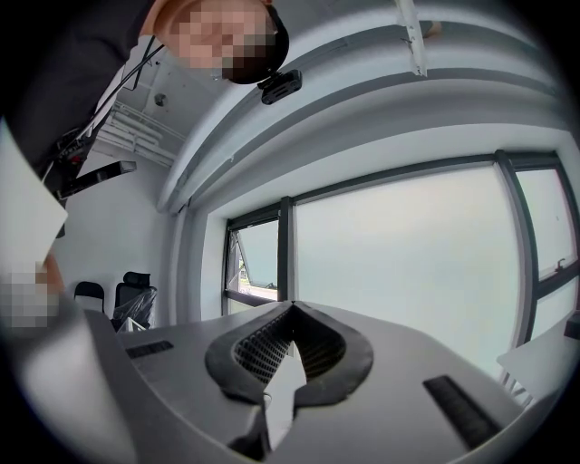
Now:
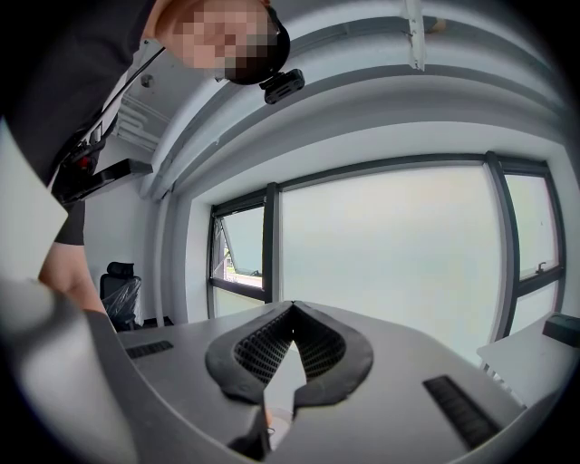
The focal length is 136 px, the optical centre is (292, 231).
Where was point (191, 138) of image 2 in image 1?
[207, 155]
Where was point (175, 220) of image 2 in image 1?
[191, 233]
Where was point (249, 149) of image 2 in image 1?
[262, 166]
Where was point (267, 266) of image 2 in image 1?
[282, 279]
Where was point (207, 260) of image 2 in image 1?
[222, 272]
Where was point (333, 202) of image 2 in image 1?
[346, 214]
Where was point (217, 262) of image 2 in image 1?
[232, 274]
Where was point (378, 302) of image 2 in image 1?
[395, 313]
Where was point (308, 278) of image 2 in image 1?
[323, 290]
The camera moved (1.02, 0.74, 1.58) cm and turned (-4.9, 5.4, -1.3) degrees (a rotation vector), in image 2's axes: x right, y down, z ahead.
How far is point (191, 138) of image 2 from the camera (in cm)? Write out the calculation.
Same point in image 1: (207, 155)
Lens distortion: too large to triangulate
Depth by eye ≈ 71.3 cm
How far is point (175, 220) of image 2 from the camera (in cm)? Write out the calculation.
Same point in image 1: (191, 233)
Lens distortion: too large to triangulate
Depth by eye ≈ 147.4 cm
